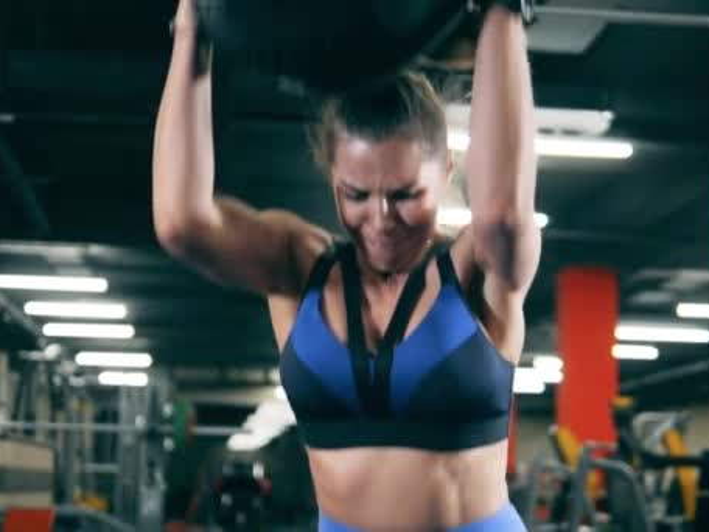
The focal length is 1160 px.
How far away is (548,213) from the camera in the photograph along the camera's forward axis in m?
9.15

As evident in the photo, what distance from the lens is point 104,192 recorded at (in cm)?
872

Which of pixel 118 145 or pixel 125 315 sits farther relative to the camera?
pixel 125 315

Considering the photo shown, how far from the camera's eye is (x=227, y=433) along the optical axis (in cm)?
504

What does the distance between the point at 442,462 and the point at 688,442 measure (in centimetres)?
1977

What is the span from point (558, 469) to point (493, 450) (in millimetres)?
5342

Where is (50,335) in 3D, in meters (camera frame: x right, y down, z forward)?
(-3.92, 0.89, 14.90)

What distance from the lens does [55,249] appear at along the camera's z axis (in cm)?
1057

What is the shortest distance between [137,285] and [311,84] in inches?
445

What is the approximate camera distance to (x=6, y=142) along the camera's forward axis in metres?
7.08

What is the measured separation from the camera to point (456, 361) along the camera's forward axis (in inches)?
48.6

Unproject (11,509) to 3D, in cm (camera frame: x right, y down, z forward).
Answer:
(-120, 85, 405)

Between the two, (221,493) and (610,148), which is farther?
(221,493)

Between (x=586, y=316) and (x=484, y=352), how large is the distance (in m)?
9.18

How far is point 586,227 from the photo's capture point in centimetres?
936

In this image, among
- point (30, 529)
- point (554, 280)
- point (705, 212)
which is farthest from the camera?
point (554, 280)

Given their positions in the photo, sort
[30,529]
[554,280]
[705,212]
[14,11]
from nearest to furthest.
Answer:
[30,529], [14,11], [705,212], [554,280]

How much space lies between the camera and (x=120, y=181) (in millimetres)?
8387

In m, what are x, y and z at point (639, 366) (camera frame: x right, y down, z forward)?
(4.35, 1.53, 17.70)

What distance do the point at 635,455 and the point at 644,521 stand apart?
1119 mm

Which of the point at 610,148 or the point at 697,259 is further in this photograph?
the point at 697,259

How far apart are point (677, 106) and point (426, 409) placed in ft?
18.8

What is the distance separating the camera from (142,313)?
45.2 ft
